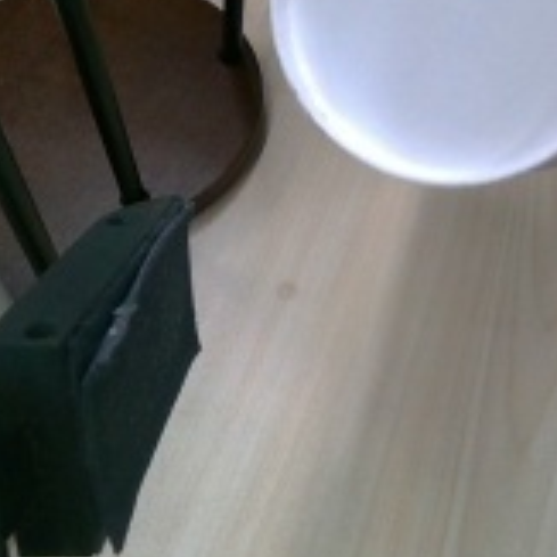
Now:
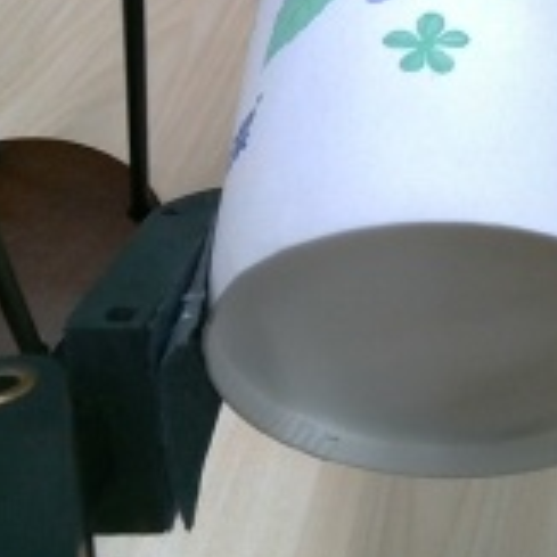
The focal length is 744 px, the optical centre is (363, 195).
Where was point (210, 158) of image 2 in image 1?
hidden
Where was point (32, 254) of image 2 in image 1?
[124, 96]
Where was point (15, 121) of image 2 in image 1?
out of view
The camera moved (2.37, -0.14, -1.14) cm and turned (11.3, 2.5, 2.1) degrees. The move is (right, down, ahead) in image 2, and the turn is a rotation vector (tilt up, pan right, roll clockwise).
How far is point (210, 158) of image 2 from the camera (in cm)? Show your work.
Match in image 1: hidden, so can't triangulate
Estimated depth: about 31.1 cm
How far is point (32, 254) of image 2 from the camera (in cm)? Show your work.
Match in image 1: (124, 96)
Lens distortion: small
Without the rotation = (124, 96) rotated by (-11.3, -2.5, -2.1) degrees = (88, 252)
Parallax in x = 88 - 32 = 56 px
Pixels from centre = 88 - 363 = -275 px
Depth = (focal length * move right - pixels from centre * move ahead) / parallax = (744 * 2.37 - (-275) * (-1.14)) / 56 = (1763.28 - 313.5) / 56 = 1449.78 / 56 = 25.9 cm
